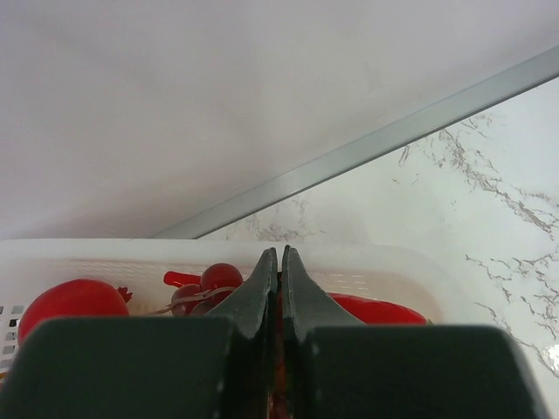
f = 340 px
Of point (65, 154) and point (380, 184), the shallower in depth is point (65, 154).
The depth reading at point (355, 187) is 28.4cm.
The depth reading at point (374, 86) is 23.4cm.
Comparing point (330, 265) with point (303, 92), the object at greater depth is point (303, 92).
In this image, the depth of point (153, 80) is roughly 16.9cm.
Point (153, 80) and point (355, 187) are 17.5cm apart.
